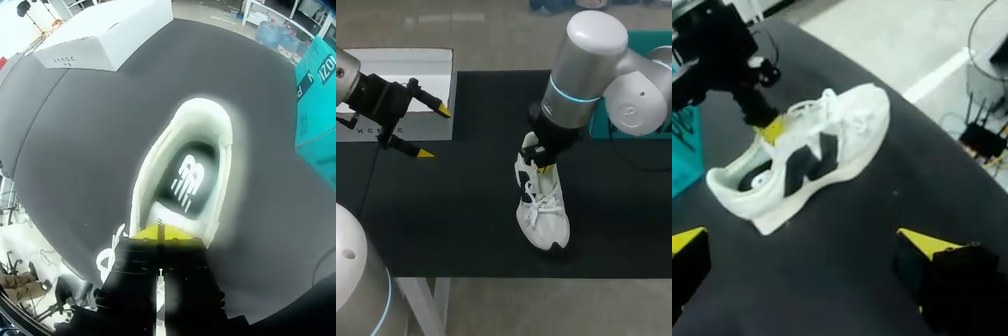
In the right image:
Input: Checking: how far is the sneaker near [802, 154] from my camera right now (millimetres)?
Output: Looks like 333mm.
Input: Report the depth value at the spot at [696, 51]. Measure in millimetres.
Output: Looks like 202mm.
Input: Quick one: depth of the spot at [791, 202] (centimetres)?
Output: Estimated at 37.2cm.
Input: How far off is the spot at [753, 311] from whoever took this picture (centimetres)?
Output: Roughly 31.7cm.
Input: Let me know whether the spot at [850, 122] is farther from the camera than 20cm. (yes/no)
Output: yes
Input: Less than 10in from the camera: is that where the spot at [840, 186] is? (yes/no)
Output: no
